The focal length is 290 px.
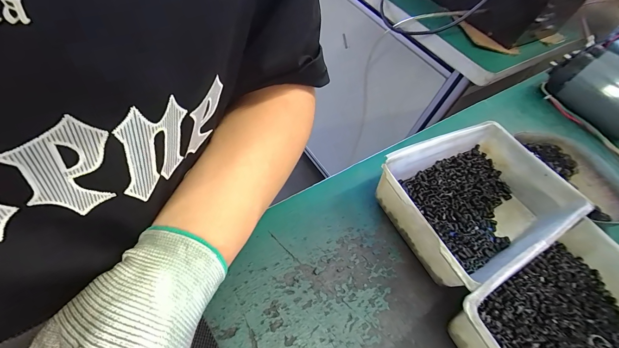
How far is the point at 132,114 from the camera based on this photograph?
0.141m

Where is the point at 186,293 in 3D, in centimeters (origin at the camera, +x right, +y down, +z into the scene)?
(-6.9, 6.7, 16.1)

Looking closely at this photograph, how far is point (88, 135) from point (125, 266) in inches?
3.02

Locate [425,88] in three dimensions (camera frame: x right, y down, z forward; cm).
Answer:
(26.2, -19.3, 64.8)

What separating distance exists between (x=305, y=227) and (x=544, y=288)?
22.2 cm

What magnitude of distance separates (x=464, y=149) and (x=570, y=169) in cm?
16.5

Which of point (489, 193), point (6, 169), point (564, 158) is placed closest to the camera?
point (6, 169)

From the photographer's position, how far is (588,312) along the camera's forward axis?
262mm

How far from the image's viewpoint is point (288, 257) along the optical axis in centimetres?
25.5

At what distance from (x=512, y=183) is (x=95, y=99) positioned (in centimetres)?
40.6

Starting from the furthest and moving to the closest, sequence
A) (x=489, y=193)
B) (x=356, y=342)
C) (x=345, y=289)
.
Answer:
(x=489, y=193), (x=345, y=289), (x=356, y=342)

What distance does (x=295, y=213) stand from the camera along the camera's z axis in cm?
28.5

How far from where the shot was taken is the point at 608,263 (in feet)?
0.882

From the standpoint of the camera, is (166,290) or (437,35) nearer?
(166,290)

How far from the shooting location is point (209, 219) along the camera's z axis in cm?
19.4

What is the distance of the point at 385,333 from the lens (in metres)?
0.233

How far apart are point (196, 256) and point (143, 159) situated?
0.213 feet

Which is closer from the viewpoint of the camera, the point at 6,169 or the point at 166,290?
the point at 6,169

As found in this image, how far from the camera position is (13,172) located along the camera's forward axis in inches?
5.09

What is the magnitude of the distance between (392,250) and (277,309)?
12.3 cm

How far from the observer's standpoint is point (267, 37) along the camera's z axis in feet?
0.679

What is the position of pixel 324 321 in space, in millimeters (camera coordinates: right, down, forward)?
(12, 118, 229)

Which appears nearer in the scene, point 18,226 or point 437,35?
point 18,226
